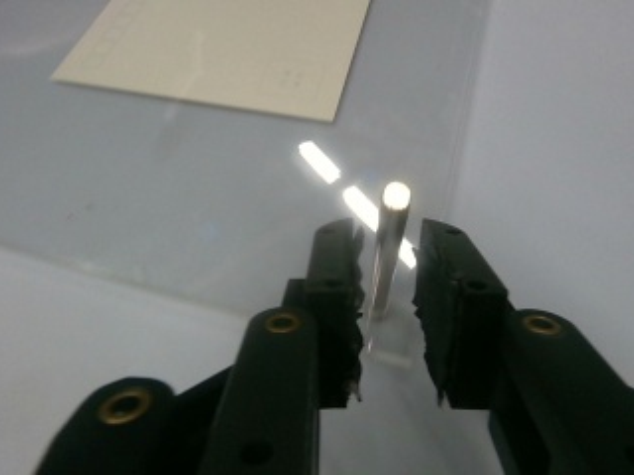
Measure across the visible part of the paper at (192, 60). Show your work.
Real size ≈ 13.9 cm
Edge pixels: (66, 60), (349, 60)
Size in the image = 349 − 66 = 283 px
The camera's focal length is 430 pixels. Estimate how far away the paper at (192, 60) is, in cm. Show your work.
Distance = focal length × real size ÷ size in the image = 430 × 13.9 ÷ 283 = 21.1 cm
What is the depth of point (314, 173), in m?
0.178
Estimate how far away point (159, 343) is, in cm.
14.7
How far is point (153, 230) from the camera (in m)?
0.165
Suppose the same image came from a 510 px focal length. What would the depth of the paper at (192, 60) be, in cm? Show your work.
Distance = focal length × real size ÷ size in the image = 510 × 13.9 ÷ 283 = 25.0 cm
